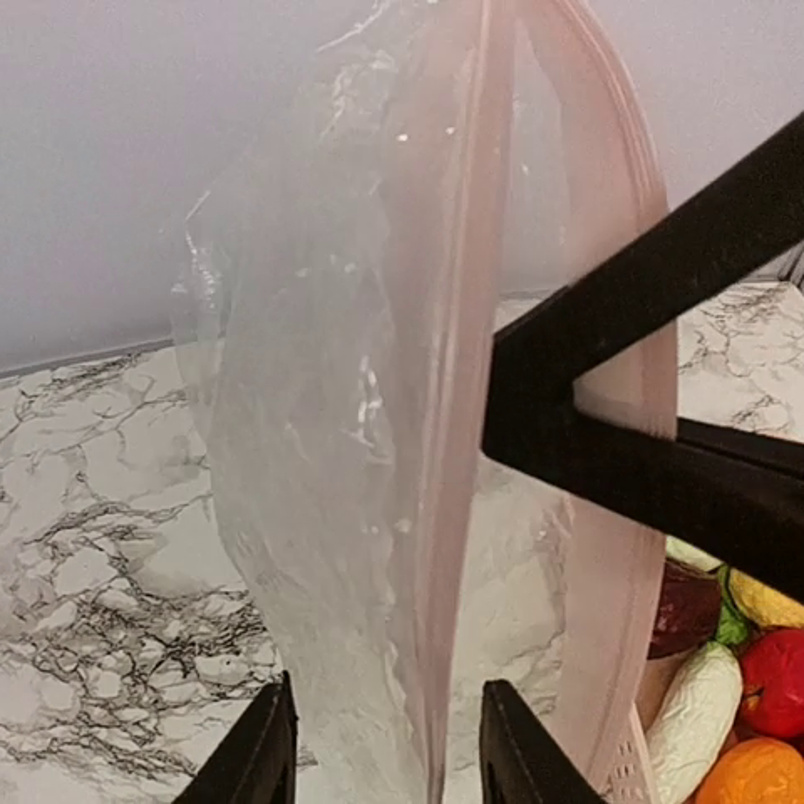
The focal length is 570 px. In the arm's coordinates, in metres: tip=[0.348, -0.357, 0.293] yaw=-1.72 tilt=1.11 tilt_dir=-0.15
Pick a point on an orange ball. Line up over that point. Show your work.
Orange ball: at (764, 771)
Spot straight below the gripper: (390, 772)
Error right in the picture: about 0.225 m
Error up in the picture: about -0.037 m
Picture right, in the arm's axes = (cos(yaw), sin(yaw)) = (cos(-1.72), sin(-1.72)) = (-0.149, -0.989)
Picture up, in the arm's axes = (-sin(yaw), cos(yaw)) = (0.989, -0.149)
Move = error right * picture right + error up * picture up = 0.225 * (-0.149, -0.989) + (-0.037) * (0.989, -0.149) = (-0.070, -0.217) m
Target = tip + move = (0.348, -0.357) + (-0.070, -0.217) = (0.278, -0.574) m
Distance to move = sqrt((-0.070)^2 + (-0.217)^2) = 0.228 m
Lined up to begin with (within 0.02 m)? 0.228 >= 0.02, so no
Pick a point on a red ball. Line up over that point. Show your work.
Red ball: at (791, 669)
Spot straight below the gripper: (390, 772)
Error right in the picture: about 0.257 m
Error up in the picture: about 0.024 m
Picture right, in the arm's axes = (cos(yaw), sin(yaw)) = (cos(-1.72), sin(-1.72)) = (-0.149, -0.989)
Picture up, in the arm's axes = (-sin(yaw), cos(yaw)) = (0.989, -0.149)
Move = error right * picture right + error up * picture up = 0.257 * (-0.149, -0.989) + 0.024 * (0.989, -0.149) = (-0.015, -0.258) m
Target = tip + move = (0.348, -0.357) + (-0.015, -0.258) = (0.333, -0.615) m
Distance to move = sqrt((-0.015)^2 + (-0.258)^2) = 0.258 m
Lined up to begin with (within 0.02 m)? 0.258 >= 0.02, so no
